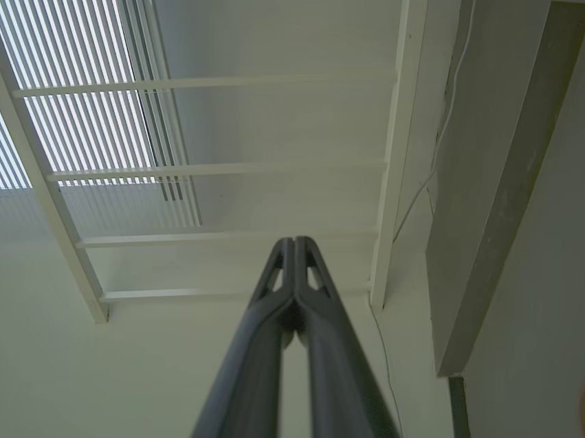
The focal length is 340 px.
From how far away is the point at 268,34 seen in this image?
775 millimetres

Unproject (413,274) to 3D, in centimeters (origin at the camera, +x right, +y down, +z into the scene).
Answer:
(37.1, 16.9, 104.1)

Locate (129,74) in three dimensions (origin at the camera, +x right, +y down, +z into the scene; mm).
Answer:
(-372, -332, 759)

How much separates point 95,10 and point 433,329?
3.875 feet

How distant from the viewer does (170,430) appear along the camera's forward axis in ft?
3.029

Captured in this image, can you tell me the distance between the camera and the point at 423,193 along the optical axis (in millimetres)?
1058

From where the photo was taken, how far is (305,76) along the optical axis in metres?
0.685

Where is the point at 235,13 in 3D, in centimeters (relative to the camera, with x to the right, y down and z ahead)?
(-12.7, -46.1, 74.6)

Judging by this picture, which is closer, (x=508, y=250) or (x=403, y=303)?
(x=508, y=250)

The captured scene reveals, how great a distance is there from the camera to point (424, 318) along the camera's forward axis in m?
1.013

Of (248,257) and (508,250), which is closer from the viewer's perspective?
(508,250)

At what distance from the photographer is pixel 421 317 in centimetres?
101.4

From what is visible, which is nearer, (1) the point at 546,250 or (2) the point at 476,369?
(1) the point at 546,250

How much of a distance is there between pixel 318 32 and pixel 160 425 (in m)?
1.111

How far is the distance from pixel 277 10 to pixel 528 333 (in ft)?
2.880

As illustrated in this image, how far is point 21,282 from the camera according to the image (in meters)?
1.055

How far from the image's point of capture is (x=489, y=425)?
0.844m

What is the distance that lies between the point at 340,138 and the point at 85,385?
40.54 inches

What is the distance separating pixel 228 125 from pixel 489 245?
2.289 ft

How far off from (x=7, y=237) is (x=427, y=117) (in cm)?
138.5

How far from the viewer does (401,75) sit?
677 millimetres
